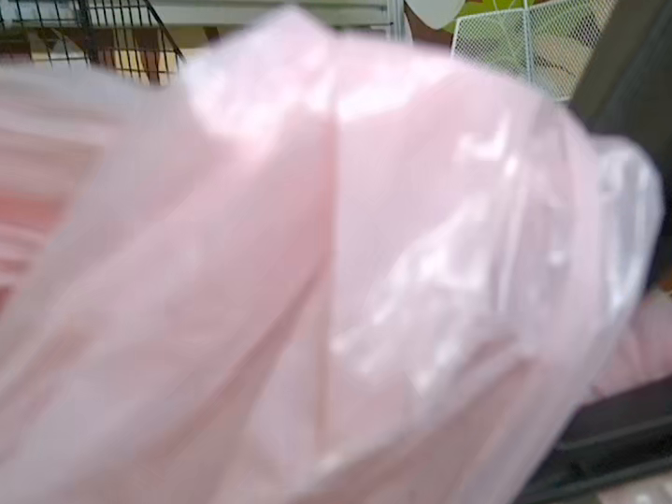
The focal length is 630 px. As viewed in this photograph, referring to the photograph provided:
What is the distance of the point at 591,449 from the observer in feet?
0.227

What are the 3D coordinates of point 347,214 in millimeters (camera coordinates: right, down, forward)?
(1, -2, 50)

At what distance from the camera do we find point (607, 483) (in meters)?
0.070

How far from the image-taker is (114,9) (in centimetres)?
58.7

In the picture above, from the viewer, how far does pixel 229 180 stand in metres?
0.054

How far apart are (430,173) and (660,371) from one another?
0.048m

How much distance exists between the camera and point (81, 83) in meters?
0.059

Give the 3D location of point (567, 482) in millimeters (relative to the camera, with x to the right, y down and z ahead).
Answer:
(28, 26, 70)

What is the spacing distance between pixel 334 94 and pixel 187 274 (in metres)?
0.018

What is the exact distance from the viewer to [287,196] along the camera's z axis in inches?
2.06

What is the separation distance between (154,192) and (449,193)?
0.024 m

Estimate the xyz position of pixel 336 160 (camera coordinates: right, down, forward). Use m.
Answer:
(0.000, -0.006, 0.051)

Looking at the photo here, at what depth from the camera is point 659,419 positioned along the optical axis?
0.226ft

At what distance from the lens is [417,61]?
0.052 meters

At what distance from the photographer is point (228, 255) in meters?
0.053
